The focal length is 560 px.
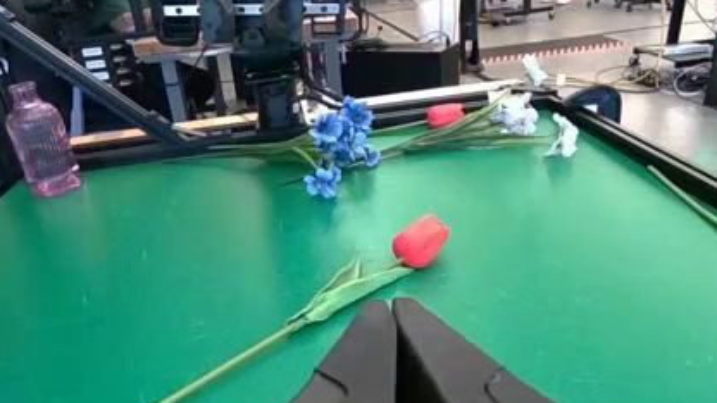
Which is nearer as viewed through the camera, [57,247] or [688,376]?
[688,376]

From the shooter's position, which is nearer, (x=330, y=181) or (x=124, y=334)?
(x=124, y=334)

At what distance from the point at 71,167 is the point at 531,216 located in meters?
0.535

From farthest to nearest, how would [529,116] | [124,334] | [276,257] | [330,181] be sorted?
[529,116] → [330,181] → [276,257] → [124,334]

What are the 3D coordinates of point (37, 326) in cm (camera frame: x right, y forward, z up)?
(-24.4, 40.5, -9.5)

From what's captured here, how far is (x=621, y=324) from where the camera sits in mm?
355

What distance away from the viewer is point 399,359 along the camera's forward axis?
8.5cm

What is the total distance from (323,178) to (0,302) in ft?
1.017

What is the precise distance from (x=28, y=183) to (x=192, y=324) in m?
0.407

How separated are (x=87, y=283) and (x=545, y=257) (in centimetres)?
37.4

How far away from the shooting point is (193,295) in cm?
42.7

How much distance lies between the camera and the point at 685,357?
324 millimetres

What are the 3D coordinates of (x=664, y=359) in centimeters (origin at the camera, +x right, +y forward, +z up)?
(17.4, 32.3, -9.0)

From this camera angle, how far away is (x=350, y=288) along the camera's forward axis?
40.2 centimetres

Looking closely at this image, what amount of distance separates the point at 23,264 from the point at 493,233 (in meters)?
0.424

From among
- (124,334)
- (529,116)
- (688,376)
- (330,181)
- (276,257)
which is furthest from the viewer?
(529,116)

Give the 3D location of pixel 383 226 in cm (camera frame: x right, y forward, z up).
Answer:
(2.1, 50.2, -2.3)

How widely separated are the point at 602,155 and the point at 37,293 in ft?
1.844

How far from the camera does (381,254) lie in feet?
1.513

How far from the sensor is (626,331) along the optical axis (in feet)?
1.141

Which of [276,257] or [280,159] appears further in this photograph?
[280,159]

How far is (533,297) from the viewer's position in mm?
389

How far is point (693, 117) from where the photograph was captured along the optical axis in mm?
3201
